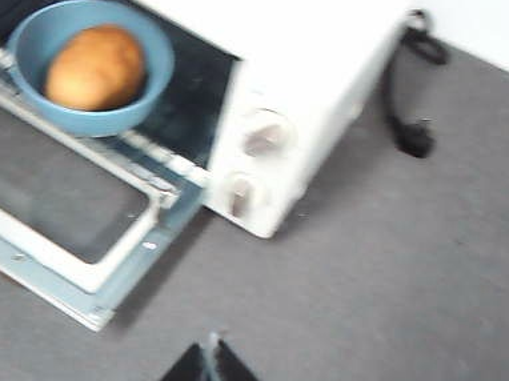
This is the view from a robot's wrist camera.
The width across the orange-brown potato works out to 3.0 inches.
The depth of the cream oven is 15.9 inches.
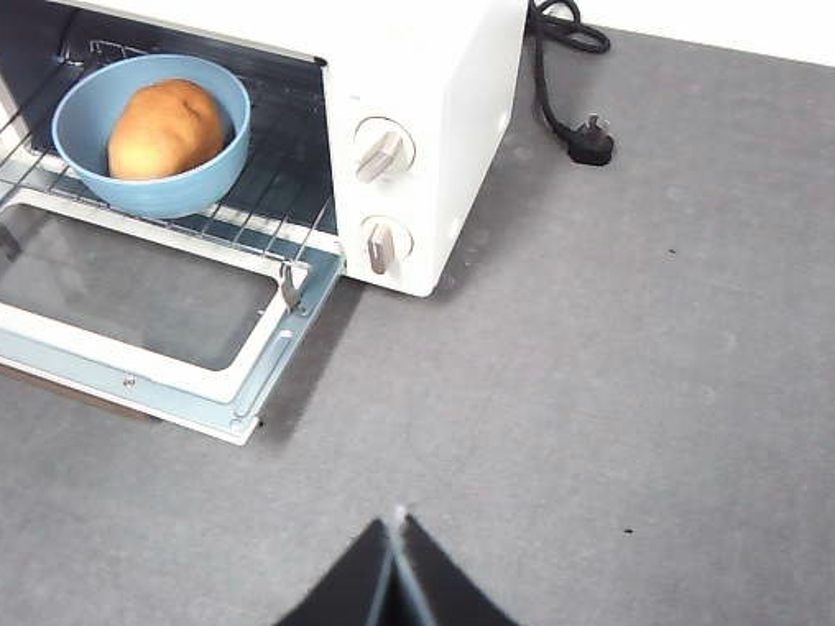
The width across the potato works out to 2.7 inches.
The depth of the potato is 17.4 inches.
